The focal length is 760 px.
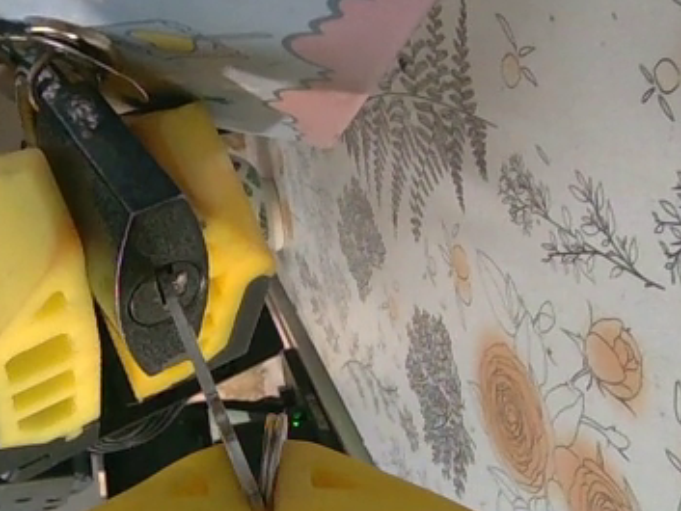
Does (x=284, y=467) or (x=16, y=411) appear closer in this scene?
(x=284, y=467)

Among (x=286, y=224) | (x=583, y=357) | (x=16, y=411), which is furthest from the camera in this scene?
(x=286, y=224)

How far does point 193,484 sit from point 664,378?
0.307 feet

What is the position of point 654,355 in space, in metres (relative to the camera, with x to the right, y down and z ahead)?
(0.055, 0.017, 0.141)

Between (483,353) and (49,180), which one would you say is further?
(483,353)

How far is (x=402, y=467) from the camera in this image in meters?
0.330

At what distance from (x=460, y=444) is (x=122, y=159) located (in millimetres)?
186

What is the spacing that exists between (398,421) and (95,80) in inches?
9.58

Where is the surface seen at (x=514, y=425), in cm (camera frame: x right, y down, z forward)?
(4.5, 4.4, 20.8)

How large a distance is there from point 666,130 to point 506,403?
0.337 feet

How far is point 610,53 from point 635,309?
0.152ft

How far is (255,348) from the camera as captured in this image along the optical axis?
0.153m

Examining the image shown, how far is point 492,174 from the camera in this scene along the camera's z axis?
0.190 m

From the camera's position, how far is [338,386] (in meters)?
0.435

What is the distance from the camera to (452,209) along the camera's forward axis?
22.2 cm

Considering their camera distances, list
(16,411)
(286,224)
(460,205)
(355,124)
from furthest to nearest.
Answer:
(286,224), (355,124), (460,205), (16,411)

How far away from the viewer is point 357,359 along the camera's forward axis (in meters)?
0.378

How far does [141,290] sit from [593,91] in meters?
0.093

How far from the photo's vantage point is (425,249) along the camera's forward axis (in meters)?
0.251

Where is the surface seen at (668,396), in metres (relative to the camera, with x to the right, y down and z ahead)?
(0.057, 0.024, 0.140)

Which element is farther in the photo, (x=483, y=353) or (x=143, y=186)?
(x=483, y=353)

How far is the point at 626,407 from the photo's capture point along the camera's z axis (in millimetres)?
153

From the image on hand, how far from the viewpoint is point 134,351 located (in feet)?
0.337
